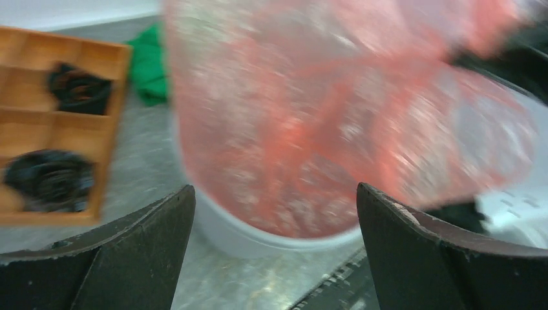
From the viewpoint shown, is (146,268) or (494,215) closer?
(146,268)

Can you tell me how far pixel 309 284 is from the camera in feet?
1.582

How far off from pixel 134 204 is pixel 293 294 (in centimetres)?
30.5

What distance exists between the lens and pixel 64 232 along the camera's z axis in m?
0.417

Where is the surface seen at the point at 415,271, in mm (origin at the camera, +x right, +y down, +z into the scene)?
(42, 36, 85)

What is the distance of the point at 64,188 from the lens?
1.362 ft

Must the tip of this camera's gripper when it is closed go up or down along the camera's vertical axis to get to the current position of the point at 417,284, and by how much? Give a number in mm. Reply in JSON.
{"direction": "down", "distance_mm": 21}

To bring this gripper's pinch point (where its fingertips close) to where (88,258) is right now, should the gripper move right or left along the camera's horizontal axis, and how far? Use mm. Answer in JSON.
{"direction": "left", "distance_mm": 43}

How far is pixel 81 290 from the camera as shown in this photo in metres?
0.063

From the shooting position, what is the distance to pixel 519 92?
0.178 metres

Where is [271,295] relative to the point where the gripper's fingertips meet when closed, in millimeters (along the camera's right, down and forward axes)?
(-10, 211, 308)

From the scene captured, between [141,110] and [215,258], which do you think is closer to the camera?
[215,258]

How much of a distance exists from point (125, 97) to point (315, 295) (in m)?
0.507

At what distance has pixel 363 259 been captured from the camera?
0.530 meters

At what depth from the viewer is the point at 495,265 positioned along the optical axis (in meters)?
0.054

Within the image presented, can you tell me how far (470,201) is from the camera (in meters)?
0.476

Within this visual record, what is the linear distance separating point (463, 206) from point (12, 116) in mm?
765

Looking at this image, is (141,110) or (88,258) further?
(141,110)

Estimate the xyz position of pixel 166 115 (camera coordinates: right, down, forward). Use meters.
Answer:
(-0.222, -0.079, 0.553)

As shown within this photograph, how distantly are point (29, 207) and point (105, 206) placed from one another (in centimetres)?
9.7

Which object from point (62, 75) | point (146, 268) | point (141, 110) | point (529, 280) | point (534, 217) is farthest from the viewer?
point (141, 110)

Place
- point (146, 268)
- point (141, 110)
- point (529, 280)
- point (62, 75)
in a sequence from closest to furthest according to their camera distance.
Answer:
point (529, 280), point (146, 268), point (62, 75), point (141, 110)

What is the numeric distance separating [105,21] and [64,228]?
0.460 meters

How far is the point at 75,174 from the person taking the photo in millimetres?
420

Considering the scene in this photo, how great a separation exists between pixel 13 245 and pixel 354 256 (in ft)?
1.778

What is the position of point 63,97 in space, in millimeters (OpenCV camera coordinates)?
(-353, -96, 453)

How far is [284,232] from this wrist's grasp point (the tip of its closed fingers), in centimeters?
10.4
